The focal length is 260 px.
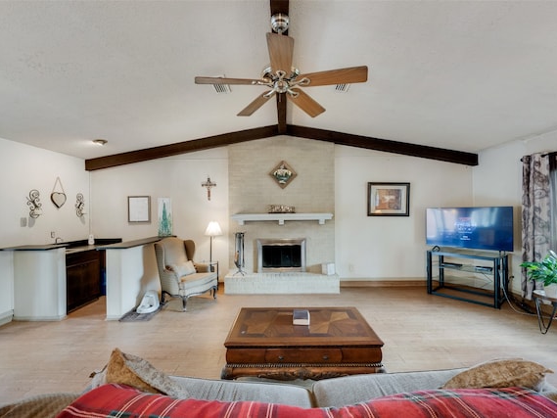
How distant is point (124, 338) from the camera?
291 centimetres

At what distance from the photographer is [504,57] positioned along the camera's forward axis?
2.09 m

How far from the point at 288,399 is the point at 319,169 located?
4.14 meters

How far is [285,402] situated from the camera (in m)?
1.11

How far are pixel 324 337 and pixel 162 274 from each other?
9.12 ft

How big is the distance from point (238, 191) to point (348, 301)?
2.69m

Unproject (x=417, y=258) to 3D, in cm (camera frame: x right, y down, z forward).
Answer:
(261, 94, 489)

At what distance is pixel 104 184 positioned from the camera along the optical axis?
16.4ft

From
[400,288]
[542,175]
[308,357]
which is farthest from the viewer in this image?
[400,288]

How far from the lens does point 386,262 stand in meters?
4.91

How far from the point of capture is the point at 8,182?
3476 millimetres

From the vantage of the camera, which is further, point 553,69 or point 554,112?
point 554,112

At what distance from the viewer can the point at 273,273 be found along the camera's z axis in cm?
468

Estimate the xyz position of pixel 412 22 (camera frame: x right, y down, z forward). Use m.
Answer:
(0.95, -1.33, 1.85)

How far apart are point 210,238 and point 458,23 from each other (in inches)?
174

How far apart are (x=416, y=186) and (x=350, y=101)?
2.52m

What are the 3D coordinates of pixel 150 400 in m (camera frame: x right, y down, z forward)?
(-0.36, 0.54, 0.74)

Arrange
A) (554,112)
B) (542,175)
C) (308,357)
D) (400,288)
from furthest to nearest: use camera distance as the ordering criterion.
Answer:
(400,288)
(542,175)
(554,112)
(308,357)

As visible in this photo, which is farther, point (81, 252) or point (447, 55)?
point (81, 252)

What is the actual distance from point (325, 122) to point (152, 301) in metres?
3.77

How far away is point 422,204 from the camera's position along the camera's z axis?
4.90m

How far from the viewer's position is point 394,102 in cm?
314

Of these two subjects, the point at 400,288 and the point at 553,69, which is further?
the point at 400,288
